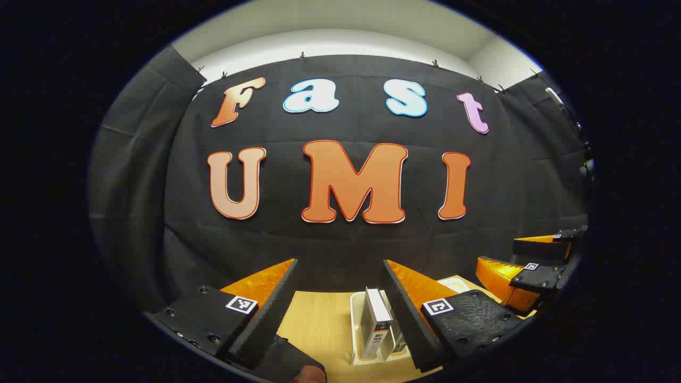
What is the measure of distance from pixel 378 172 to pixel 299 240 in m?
0.41

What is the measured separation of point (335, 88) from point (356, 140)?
283 millimetres

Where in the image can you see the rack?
(355, 324)

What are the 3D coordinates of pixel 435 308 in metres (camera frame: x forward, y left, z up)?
(0.059, -0.050, -0.066)

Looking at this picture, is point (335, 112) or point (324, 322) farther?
point (335, 112)

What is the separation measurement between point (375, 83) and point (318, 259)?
0.86 meters

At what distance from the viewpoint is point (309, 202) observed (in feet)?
1.97

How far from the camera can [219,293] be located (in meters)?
0.06

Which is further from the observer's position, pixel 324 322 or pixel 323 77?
pixel 323 77

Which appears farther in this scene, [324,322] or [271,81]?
[271,81]

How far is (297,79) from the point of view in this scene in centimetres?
57.0

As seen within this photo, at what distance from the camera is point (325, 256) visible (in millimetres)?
639

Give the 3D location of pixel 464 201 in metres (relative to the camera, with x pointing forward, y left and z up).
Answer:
(0.568, -0.521, -0.026)

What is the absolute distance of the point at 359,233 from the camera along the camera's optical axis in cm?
61.4

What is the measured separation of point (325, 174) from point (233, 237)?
512 mm

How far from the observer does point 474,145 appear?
0.55 m

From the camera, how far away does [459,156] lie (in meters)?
0.56

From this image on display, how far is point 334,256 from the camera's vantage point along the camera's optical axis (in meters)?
0.64
